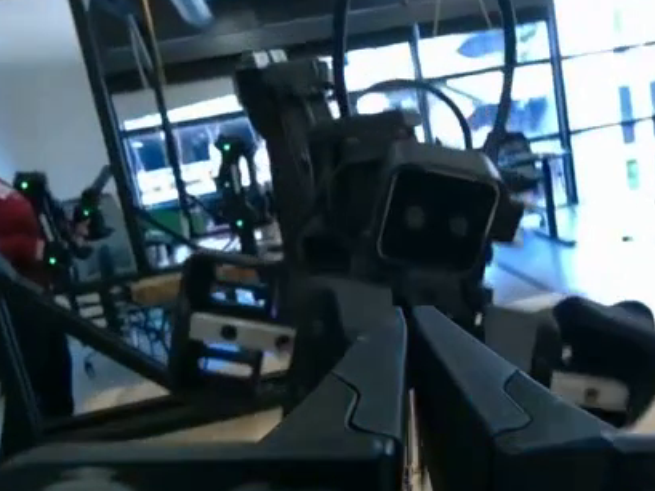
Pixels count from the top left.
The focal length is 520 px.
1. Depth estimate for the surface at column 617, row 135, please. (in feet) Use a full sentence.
As far as I can tell, the surface at column 617, row 135 is 14.7 feet from the camera.
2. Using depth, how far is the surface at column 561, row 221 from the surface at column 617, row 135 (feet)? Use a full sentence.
As the crow flies, the surface at column 561, row 221 to the surface at column 617, row 135 is 3.0 feet.
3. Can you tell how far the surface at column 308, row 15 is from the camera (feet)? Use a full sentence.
In camera coordinates, the surface at column 308, row 15 has a depth of 14.4 feet.
